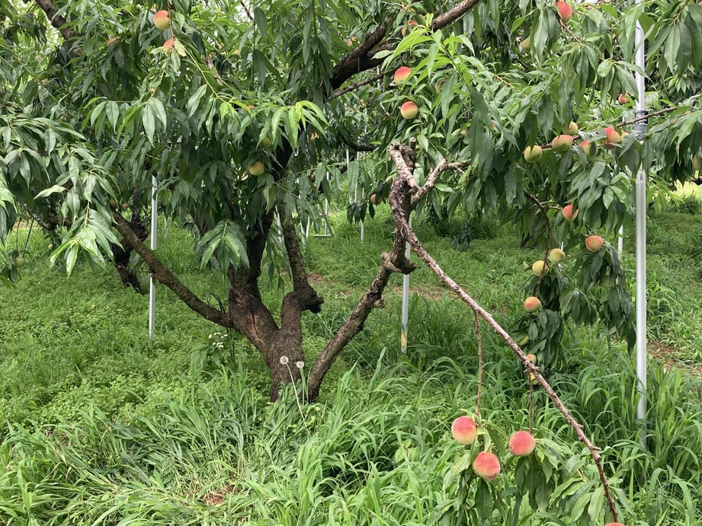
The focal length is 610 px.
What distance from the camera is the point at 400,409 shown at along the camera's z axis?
263cm

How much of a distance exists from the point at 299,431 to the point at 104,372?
4.29ft

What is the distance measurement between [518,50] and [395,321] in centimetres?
171

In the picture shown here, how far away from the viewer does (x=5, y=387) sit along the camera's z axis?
3.09 m

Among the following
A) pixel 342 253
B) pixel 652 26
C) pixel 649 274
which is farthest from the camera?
pixel 342 253

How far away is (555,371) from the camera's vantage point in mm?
3048

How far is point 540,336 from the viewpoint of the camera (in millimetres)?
2739

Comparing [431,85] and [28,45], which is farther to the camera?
[28,45]

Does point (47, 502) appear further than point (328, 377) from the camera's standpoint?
No

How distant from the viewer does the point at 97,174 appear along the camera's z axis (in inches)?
88.9

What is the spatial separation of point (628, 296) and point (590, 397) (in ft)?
1.58

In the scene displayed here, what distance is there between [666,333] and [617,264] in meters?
1.97

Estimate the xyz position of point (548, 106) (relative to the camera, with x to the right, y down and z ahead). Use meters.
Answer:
(0.66, -0.52, 2.05)

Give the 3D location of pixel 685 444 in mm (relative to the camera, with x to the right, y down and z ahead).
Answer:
(1354, 738, 2415)

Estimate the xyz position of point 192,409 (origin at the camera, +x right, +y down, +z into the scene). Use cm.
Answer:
(-71, 66, 272)

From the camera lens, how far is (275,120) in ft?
6.86

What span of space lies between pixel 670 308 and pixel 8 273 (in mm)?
4144

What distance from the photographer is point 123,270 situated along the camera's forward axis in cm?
481

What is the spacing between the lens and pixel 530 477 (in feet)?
4.25

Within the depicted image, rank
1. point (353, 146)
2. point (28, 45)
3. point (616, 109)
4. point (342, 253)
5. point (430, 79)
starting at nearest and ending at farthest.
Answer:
point (430, 79)
point (616, 109)
point (353, 146)
point (28, 45)
point (342, 253)

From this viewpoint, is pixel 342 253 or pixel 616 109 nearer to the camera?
pixel 616 109

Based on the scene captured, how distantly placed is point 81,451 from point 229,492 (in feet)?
2.21

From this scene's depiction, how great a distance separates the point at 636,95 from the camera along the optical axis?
89.4 inches
